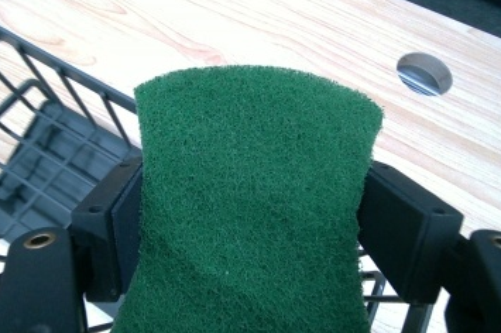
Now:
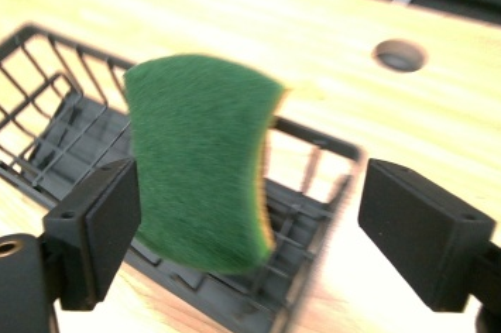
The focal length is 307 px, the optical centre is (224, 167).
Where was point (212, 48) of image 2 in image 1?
[215, 45]
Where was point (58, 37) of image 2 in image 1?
[32, 50]
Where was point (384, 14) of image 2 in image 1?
[408, 20]
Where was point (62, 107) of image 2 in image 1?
[36, 123]
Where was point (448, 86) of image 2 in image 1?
[471, 116]
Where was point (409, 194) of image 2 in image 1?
on the gripper
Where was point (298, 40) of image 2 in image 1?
[314, 43]
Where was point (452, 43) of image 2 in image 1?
[477, 62]
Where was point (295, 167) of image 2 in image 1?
hidden
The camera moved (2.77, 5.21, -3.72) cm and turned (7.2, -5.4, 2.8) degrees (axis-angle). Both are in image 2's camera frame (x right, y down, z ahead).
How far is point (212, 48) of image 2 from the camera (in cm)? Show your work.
In image 1: (215, 45)
Lens distortion: small
Without the rotation = (215, 45) rotated by (-7.2, 5.4, -2.8) degrees = (239, 88)
Shift in y = 88 - 48 = 40 px
Pixels from centre = 88 - 167 = -79 px
Depth = (focal length · move down - pixels from centre · move ahead) / shift = (307 · 5.21 - (-79) · (-3.72)) / 40 = (1599.47 - 293.88) / 40 = 1305.59 / 40 = 32.6 cm
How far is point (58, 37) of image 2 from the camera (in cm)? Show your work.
In image 1: (32, 50)
Lens distortion: small
Without the rotation = (32, 50) rotated by (-7.2, 5.4, -2.8) degrees = (72, 105)
Shift in y = 105 - 37 = 68 px
Pixels from centre = 105 - 167 = -62 px
Depth = (focal length · move down - pixels from centre · move ahead) / shift = (307 · 5.21 - (-62) · (-3.72)) / 68 = (1599.47 - 230.64) / 68 = 1368.83 / 68 = 20.1 cm
